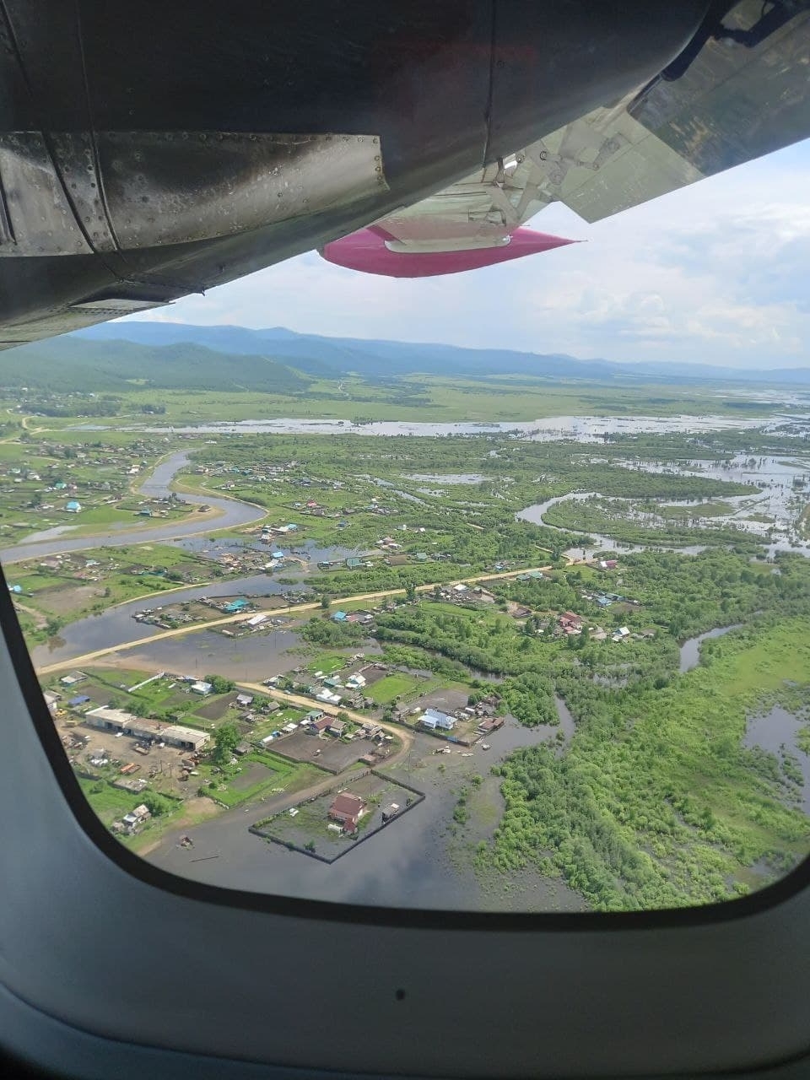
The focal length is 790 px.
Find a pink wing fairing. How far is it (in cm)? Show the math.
Pixel: (429, 263)
Edges: (325, 257), (575, 242)
Apparent span = √((575 − 325)² + (257 − 242)²) = 250 px
Actual span ≈ 150.0 cm
Distance = focal length × actual span ÷ apparent span = 790 × 150.0 ÷ 250 = 474.0 cm
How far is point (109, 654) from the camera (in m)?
4.315
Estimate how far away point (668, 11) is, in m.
2.375
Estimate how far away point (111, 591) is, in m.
4.491
